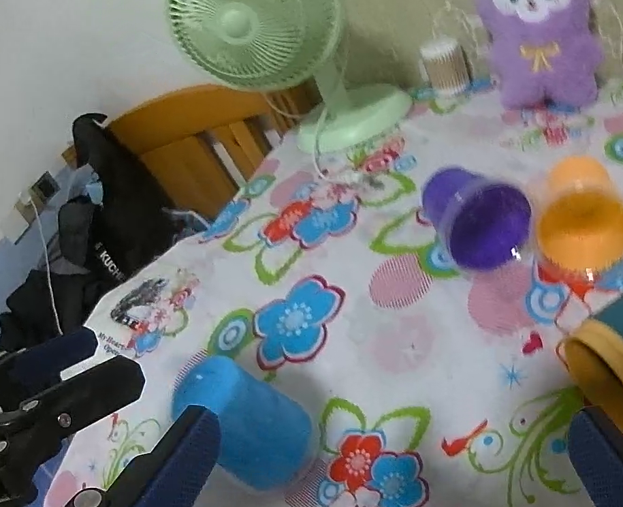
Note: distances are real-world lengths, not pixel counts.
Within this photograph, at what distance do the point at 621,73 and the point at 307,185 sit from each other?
44.6 cm

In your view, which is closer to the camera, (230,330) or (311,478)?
(311,478)

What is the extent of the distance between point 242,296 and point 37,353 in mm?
234

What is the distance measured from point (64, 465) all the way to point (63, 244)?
818 mm

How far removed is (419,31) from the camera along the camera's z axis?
20.95 inches

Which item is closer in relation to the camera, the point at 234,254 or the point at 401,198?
the point at 401,198

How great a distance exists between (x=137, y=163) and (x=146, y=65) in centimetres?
27.7

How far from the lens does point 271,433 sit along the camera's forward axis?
0.742 feet

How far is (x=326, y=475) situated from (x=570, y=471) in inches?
5.84

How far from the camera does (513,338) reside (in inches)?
9.64

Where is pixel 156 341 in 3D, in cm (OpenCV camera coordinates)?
(-17.1, 9.0, 42.6)

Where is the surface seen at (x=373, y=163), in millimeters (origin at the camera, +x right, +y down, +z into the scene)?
(70, -105, 481)

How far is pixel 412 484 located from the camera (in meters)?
0.21

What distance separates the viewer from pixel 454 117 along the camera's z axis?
484 millimetres

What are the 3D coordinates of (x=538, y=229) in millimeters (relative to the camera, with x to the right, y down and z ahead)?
(148, -18, 249)

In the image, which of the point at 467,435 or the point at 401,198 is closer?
the point at 467,435

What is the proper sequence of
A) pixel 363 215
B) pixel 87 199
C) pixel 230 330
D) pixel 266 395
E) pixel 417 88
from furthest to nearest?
1. pixel 87 199
2. pixel 417 88
3. pixel 363 215
4. pixel 230 330
5. pixel 266 395

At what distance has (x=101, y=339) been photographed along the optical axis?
0.60 meters

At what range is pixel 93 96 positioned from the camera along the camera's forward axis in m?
0.99

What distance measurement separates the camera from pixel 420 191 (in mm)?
402

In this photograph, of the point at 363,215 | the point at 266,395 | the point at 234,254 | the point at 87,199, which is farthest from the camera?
the point at 87,199

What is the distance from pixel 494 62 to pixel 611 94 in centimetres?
15.3

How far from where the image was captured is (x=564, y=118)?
0.39 meters
